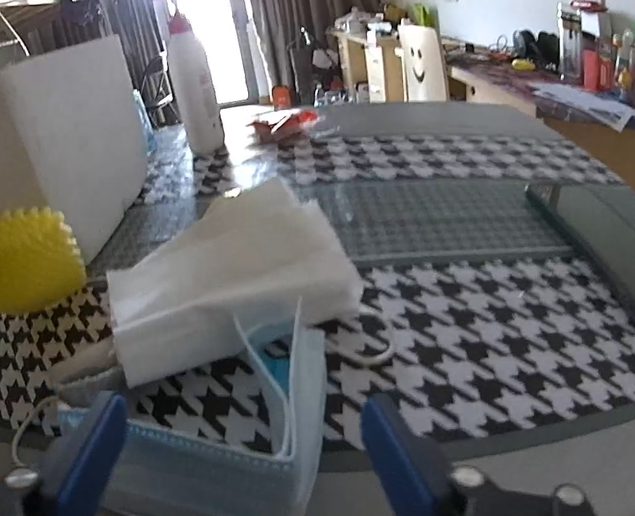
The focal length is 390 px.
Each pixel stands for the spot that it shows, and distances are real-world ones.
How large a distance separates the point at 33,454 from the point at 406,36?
137.7cm

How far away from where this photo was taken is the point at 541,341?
6.99 inches

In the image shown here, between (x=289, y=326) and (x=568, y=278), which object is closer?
(x=289, y=326)

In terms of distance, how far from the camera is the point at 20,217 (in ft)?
0.437

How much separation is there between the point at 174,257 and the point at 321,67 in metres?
3.191

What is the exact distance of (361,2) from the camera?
10.349ft

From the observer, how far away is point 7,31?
55.01 inches

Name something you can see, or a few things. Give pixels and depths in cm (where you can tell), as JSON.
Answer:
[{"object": "net", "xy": [19, 260]}, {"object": "white pump bottle", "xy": [195, 91], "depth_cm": 38.8}, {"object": "dark phone", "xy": [614, 257]}, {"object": "houndstooth table", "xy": [467, 321], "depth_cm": 19.3}]

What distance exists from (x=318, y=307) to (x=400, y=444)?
0.325ft

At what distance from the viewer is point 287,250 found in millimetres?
190

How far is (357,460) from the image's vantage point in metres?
0.136

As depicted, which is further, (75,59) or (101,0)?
(101,0)

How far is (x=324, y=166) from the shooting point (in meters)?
0.366

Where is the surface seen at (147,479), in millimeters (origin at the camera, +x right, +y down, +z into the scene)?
(-54, 73, 106)

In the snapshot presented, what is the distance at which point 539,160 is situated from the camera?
1.224 feet

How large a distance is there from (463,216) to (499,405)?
6.34 inches

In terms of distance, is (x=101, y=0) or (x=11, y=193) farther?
(x=101, y=0)

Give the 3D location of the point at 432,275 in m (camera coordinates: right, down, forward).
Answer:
(0.068, 0.009, 0.224)
